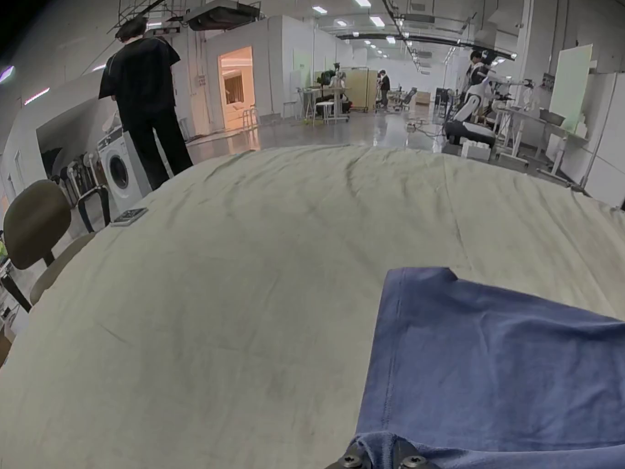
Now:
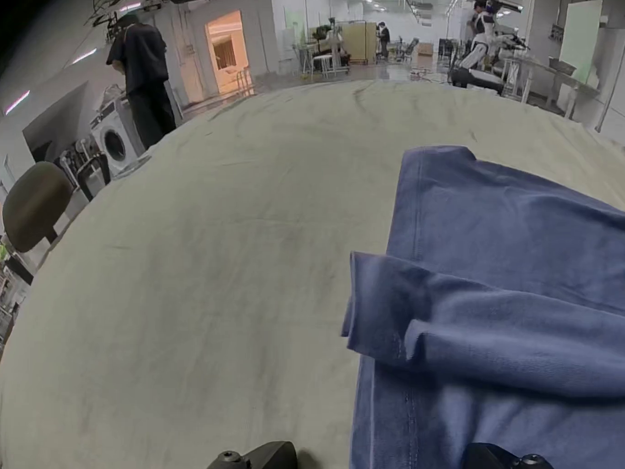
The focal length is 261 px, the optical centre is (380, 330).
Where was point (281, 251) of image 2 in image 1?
[266, 396]
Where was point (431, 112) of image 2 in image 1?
[420, 199]
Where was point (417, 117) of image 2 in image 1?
[405, 208]
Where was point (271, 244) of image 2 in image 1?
[257, 385]
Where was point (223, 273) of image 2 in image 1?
[214, 409]
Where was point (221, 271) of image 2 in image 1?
[212, 407]
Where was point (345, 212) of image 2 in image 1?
[325, 353]
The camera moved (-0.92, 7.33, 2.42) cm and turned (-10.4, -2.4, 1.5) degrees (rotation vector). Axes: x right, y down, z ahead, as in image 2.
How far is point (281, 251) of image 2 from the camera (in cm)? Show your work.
Same point in image 1: (266, 396)
Lens distortion: too large to triangulate
Depth by eye ≈ 17.0 cm
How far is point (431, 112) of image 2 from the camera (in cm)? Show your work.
Same point in image 1: (420, 199)
Lens distortion: too large to triangulate
Depth by eye ≈ 34.5 cm
